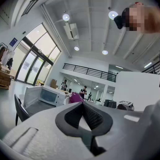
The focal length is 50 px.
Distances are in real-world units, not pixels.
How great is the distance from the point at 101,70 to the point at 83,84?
125.83 inches

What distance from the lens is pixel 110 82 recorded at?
397.7 centimetres

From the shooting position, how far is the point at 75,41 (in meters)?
4.29

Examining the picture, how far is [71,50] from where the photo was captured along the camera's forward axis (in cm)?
548.5

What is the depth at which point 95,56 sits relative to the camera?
4.93 meters

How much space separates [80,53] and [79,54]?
0.27 m

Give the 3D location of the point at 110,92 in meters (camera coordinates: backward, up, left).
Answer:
(-5.413, -1.661, -4.101)

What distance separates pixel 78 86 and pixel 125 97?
5.46 meters

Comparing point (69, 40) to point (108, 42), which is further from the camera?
point (69, 40)

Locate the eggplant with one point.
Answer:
[74,97]

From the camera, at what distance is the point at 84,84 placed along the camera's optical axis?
6526mm

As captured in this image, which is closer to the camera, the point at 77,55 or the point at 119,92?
the point at 119,92

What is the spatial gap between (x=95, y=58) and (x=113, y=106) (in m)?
4.78

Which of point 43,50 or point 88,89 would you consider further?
point 88,89

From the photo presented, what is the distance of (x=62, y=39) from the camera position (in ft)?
11.34

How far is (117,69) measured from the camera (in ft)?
15.01

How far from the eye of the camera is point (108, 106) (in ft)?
8.29

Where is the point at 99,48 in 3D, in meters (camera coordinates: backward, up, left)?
(-4.280, 3.449, -2.033)
